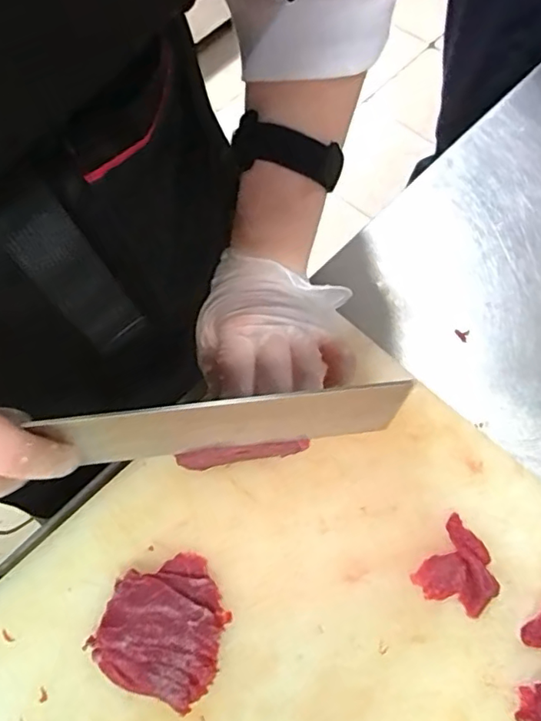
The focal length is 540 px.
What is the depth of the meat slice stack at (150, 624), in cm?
29.8
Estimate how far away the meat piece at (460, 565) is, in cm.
29.8
